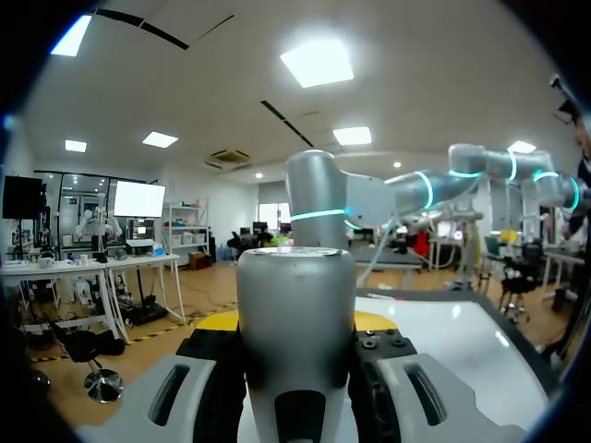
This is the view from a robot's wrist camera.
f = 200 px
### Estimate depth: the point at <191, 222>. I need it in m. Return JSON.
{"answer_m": 4.415}

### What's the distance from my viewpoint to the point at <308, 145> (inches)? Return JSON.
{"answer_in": 141.7}

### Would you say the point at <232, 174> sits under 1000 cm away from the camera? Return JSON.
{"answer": true}

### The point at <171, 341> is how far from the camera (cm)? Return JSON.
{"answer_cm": 126.0}

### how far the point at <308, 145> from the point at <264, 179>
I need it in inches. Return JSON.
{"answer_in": 91.4}

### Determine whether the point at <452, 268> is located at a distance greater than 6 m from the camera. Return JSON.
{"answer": false}

